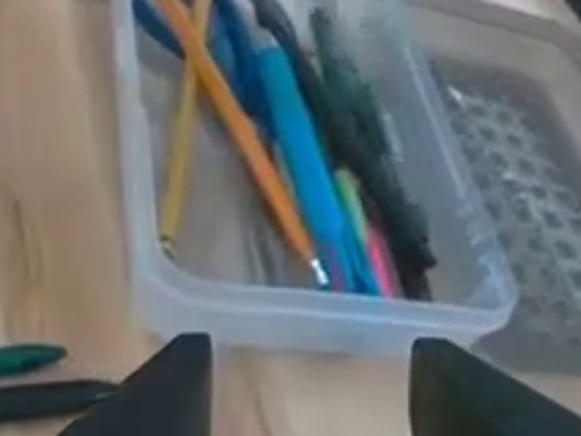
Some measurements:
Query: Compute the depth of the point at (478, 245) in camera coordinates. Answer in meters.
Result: Somewhere near 0.328 meters.
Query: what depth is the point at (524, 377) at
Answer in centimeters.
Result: Roughly 34.8 centimeters.
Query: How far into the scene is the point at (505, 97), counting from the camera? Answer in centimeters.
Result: It's roughly 47.1 centimeters from the lens.
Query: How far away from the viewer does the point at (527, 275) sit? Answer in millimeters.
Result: The point at (527, 275) sits about 381 millimeters away.
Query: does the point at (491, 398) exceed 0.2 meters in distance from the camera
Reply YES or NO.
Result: NO
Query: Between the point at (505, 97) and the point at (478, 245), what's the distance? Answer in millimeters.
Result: Around 165 millimeters, point to point.
